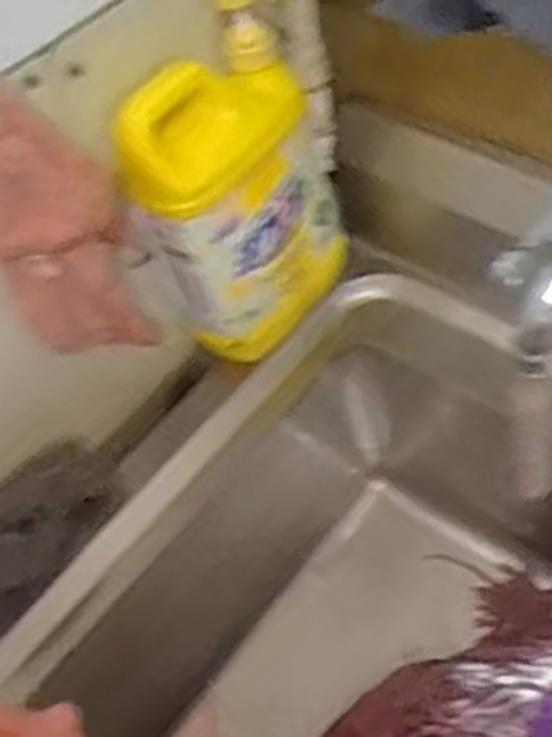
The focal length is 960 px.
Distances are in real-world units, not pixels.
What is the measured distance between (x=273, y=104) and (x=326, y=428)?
0.900ft

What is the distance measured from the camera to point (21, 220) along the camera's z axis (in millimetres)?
571

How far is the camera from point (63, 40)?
0.568 metres

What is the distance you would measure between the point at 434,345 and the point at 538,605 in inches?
9.57

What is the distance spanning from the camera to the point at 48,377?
69.0cm

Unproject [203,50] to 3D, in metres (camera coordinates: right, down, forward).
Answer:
(-0.047, -0.210, 0.636)

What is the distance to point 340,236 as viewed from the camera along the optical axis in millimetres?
744

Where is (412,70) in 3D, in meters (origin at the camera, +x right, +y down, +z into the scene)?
(0.097, -0.212, 0.671)

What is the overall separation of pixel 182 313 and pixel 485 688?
370 millimetres

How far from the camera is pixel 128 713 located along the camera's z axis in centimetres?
80.2

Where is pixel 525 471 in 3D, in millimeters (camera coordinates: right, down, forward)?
(142, 59, 535)

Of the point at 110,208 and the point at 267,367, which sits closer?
the point at 110,208

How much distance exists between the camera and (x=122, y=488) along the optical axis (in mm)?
708

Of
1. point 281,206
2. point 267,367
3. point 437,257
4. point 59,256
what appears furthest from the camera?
point 437,257

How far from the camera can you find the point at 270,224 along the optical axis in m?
0.665

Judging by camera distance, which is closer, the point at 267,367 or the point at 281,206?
the point at 281,206

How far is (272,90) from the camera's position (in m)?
0.638

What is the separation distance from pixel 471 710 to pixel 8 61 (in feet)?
1.793

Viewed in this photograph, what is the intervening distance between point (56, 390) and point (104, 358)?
0.040 m

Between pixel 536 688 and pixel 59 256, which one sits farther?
pixel 536 688

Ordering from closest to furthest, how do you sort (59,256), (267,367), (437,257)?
1. (59,256)
2. (267,367)
3. (437,257)

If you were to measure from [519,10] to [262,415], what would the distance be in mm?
378

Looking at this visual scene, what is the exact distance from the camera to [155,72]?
2.020 feet
